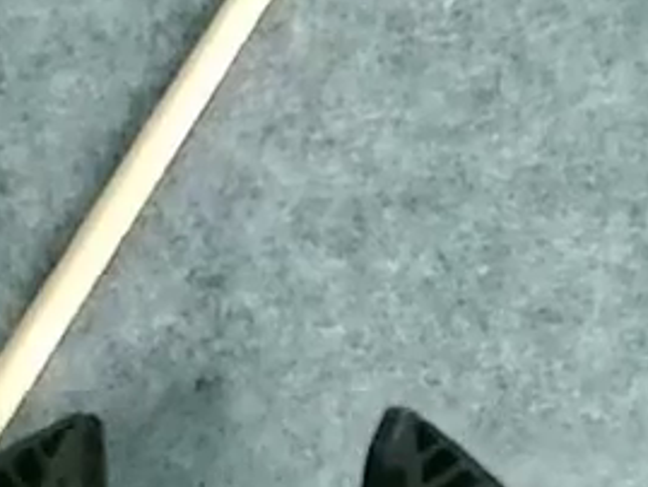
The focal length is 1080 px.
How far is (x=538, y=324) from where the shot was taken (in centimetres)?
16.2

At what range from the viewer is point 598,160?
171 mm

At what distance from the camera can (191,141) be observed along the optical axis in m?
0.155

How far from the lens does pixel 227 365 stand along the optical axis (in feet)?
0.486

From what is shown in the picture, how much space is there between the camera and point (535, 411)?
15.8cm

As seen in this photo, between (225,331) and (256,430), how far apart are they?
14 mm

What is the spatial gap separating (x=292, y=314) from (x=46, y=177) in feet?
0.129

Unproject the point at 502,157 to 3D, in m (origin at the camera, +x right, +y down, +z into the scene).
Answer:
(0.026, -0.013, 0.167)

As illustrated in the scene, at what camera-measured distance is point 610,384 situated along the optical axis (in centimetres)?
16.2

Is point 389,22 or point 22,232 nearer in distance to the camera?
point 22,232

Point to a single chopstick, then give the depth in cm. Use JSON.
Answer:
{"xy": [193, 92], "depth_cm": 15.3}

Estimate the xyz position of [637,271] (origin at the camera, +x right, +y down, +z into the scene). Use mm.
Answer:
(46, 4, 168)

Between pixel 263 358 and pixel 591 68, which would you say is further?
pixel 591 68

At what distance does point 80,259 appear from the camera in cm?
14.2

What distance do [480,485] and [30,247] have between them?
0.229 feet

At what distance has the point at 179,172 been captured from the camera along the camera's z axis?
15.3 cm

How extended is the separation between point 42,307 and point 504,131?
0.244ft
